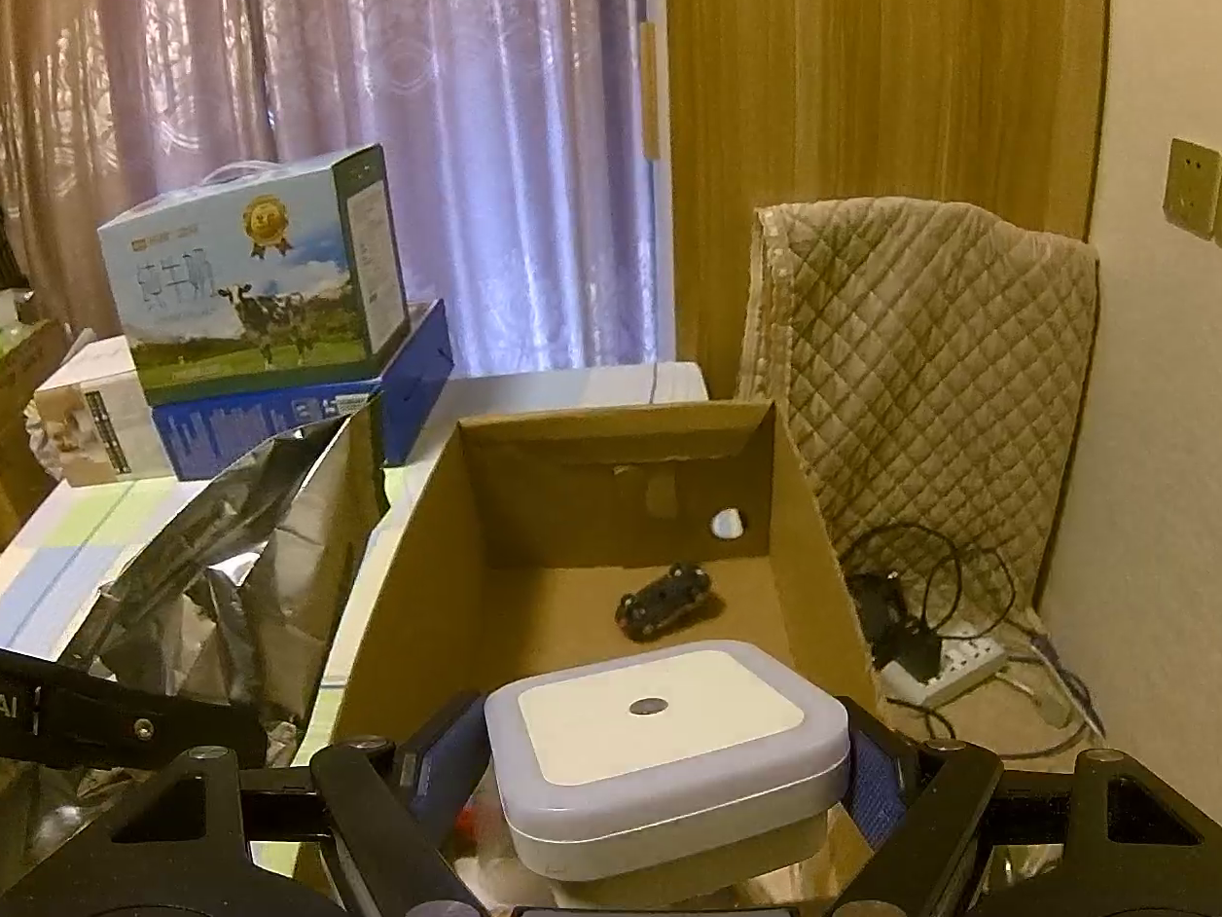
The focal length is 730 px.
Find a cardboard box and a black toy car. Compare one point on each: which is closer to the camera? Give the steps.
Cardboard box: at (265, 275), depth ≈ 55.9 cm
Black toy car: at (659, 605), depth ≈ 48.2 cm
Compare the depths: 48.2 < 55.9
Answer: black toy car
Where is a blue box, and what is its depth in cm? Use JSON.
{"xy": [205, 434], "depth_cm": 65.1}
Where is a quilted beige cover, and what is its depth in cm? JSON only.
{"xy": [918, 337], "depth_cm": 74.7}
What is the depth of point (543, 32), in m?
1.246
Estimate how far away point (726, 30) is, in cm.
60.8
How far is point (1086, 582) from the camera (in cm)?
81.0
